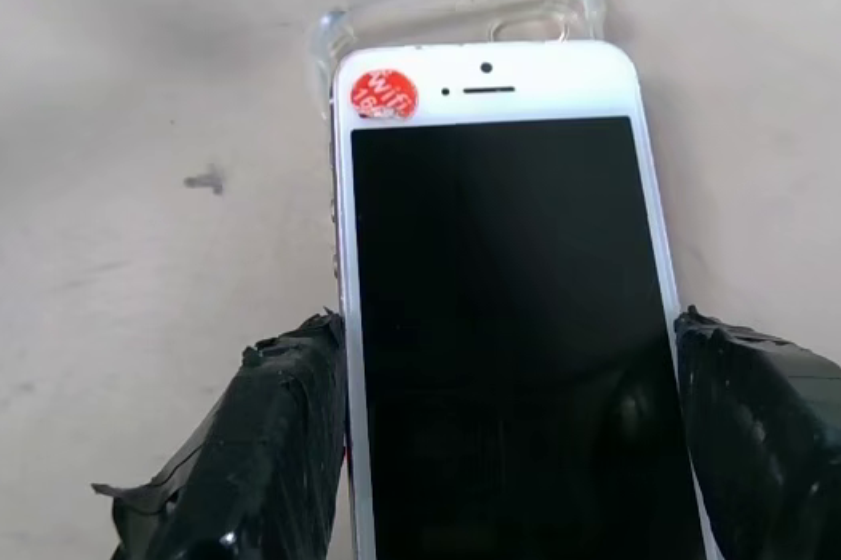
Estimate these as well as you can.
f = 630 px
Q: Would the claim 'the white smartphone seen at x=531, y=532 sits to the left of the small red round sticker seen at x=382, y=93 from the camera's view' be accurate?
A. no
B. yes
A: A.
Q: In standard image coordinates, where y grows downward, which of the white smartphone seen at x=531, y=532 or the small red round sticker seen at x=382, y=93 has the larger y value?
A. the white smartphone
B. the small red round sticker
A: A.
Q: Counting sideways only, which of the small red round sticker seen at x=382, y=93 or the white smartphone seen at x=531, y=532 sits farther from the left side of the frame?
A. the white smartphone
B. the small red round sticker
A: A.
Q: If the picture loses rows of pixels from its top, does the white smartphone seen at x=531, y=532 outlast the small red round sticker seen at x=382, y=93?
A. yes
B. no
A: A.
